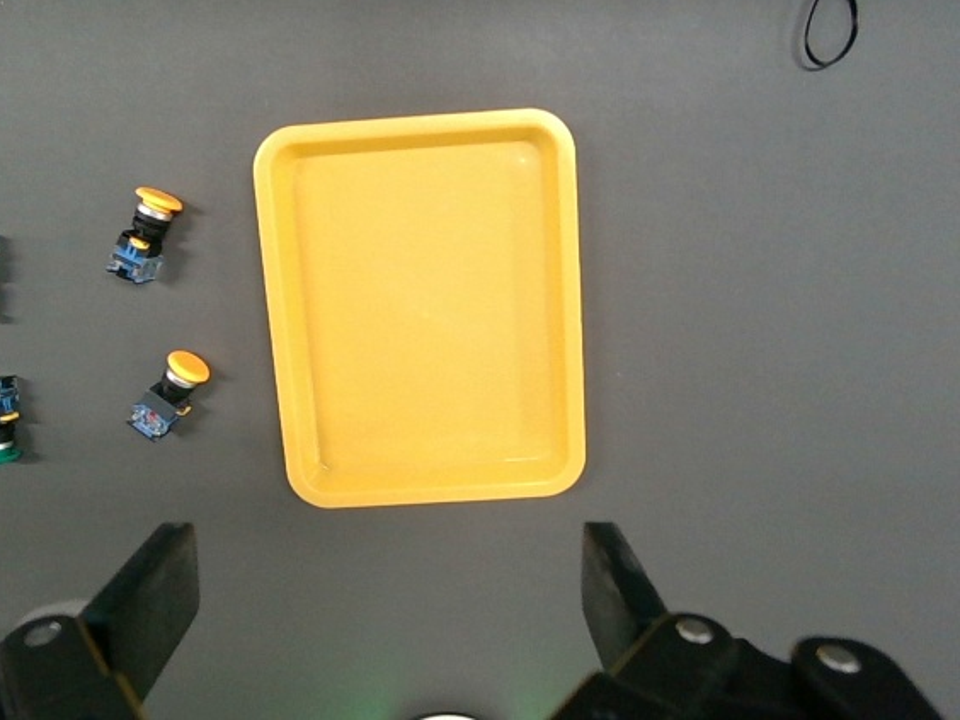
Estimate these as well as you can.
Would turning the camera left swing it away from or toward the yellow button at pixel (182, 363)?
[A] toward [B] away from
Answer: A
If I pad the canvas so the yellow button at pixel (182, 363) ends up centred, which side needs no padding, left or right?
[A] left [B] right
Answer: B
